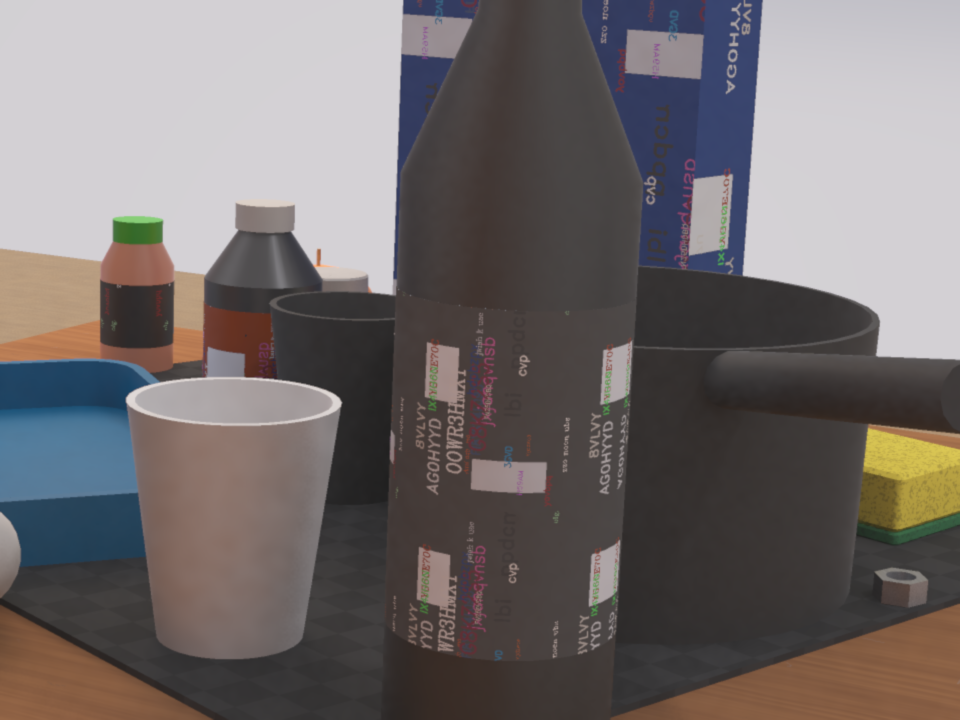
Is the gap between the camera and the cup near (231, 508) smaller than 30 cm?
No
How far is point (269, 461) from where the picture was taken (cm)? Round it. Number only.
69
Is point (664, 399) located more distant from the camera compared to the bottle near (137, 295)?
No
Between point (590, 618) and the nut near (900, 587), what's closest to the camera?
point (590, 618)
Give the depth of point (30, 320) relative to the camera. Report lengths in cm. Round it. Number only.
543
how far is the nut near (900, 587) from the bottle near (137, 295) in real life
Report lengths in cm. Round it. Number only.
54
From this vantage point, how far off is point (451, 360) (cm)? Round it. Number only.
59
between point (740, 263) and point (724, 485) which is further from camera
point (740, 263)
